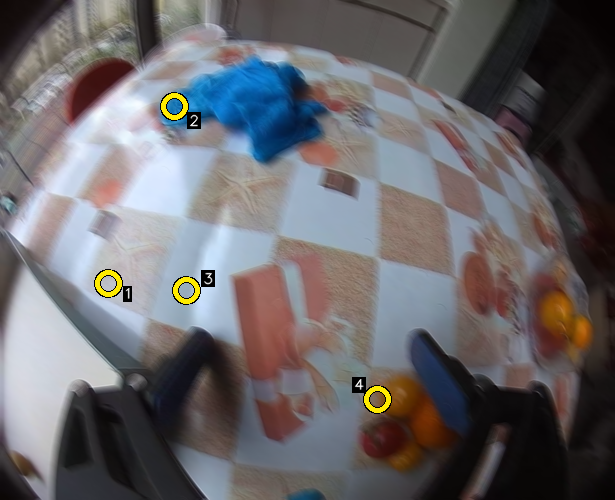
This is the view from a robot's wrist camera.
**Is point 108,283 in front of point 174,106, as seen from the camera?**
Yes.

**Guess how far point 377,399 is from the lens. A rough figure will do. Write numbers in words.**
Eleven centimetres.

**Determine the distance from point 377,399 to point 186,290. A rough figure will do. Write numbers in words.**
Twelve centimetres.

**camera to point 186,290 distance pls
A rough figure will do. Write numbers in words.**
Twelve centimetres.

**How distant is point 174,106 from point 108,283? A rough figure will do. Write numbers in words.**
Seventeen centimetres.

